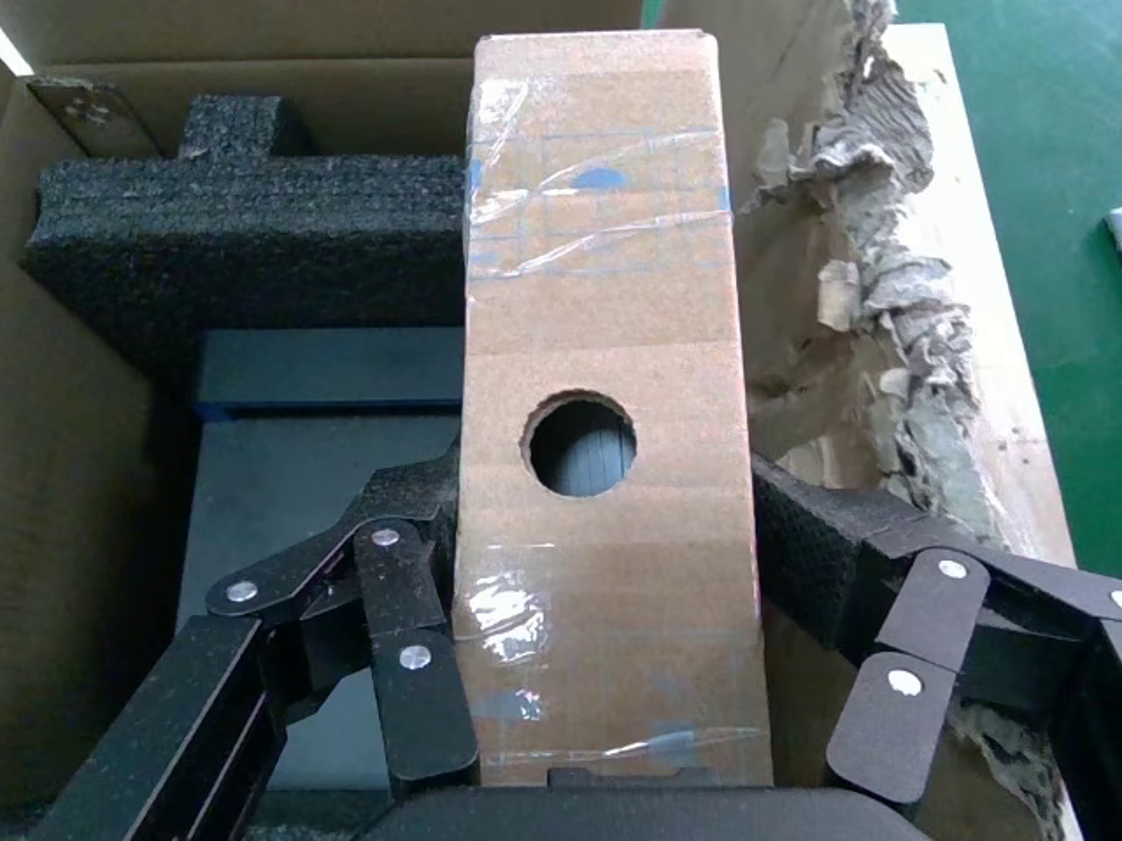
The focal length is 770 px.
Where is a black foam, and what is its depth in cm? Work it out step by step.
Position in the image: (288, 246)
Edges: (209, 94), (273, 328)
Span in the image = sqrt((273 - 209)^2 + (328 - 94)^2) = 243 px
Physical span: about 11.2 cm
Distance from the camera = focal length * physical span / span in the image = 770 * 11.2 / 243 = 35.5 cm
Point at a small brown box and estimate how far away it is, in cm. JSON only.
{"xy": [602, 318], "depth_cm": 13.1}
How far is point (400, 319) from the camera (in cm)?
39.3
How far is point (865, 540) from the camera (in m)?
0.112
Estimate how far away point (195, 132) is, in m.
0.350
